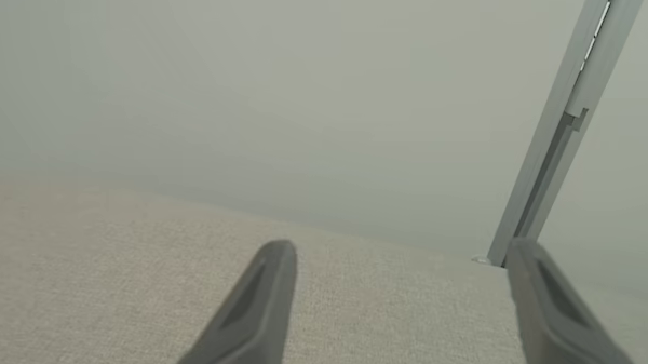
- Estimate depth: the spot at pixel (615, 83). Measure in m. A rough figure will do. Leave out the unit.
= 0.70
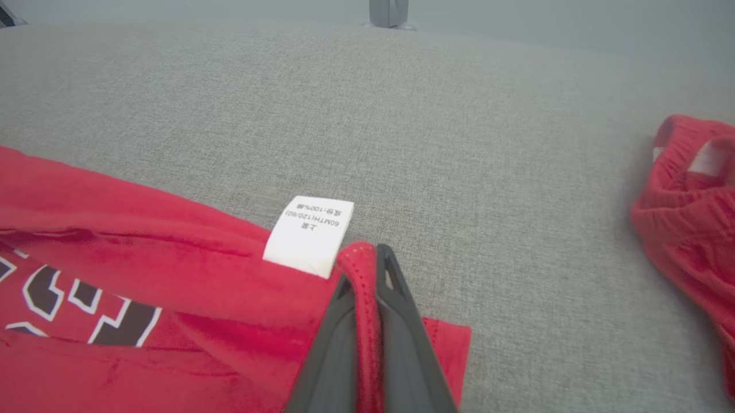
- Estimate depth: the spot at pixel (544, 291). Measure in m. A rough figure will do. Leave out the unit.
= 0.13
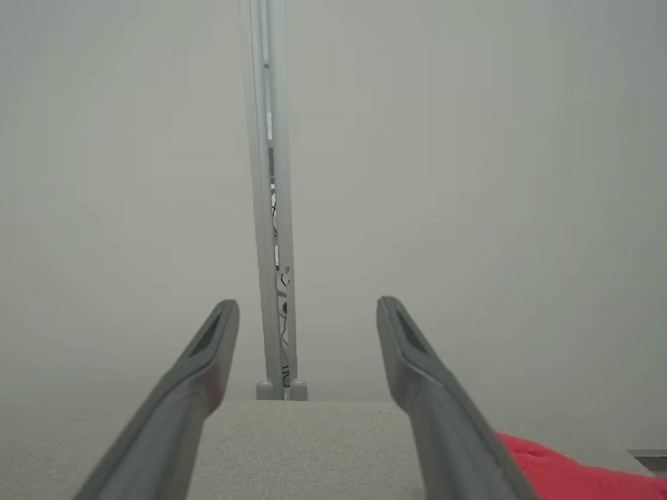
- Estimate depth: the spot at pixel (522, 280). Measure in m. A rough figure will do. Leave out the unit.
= 0.72
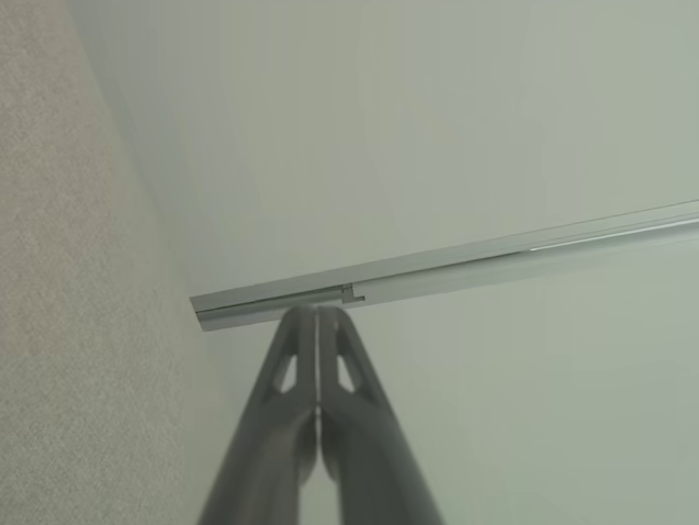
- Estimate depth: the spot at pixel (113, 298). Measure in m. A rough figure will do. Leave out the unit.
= 0.32
